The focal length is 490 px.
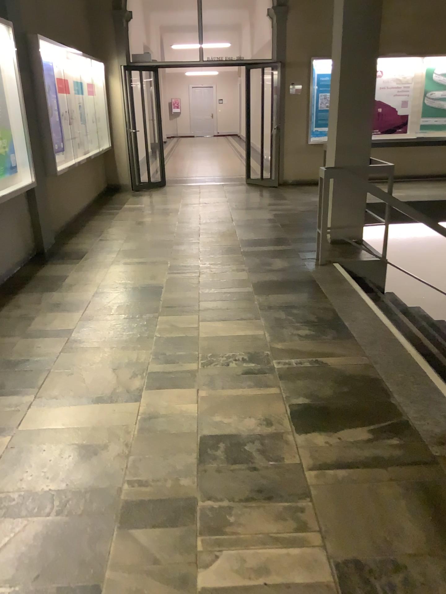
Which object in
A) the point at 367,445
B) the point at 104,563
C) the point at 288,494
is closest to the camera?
the point at 104,563

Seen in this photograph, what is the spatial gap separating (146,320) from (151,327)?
13 cm

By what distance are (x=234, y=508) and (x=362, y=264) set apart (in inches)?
130

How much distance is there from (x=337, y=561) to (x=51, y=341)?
2.33 metres

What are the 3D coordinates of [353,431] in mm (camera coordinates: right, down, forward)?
(620, 668, 2328)

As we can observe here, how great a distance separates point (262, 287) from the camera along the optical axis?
165 inches

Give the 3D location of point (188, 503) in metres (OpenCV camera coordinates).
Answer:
(-0.13, 0.83, 1.92)

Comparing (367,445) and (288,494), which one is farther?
(367,445)

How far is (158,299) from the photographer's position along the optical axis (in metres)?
3.98

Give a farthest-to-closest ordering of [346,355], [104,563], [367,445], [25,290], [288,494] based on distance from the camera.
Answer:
1. [25,290]
2. [346,355]
3. [367,445]
4. [288,494]
5. [104,563]

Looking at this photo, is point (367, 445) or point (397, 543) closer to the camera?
point (397, 543)

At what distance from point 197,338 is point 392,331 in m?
1.34

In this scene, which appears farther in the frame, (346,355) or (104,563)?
(346,355)

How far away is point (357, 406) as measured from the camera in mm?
2531

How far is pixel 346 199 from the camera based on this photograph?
15.6ft

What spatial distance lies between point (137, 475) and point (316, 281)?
2.72m

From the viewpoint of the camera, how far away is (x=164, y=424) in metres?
2.41

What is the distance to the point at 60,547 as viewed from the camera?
174cm

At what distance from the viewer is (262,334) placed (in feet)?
11.0

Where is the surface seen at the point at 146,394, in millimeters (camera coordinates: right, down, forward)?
(-410, 564, 2668)

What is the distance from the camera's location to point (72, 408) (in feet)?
8.40

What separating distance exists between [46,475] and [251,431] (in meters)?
0.93

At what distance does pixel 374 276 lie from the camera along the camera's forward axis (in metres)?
4.72
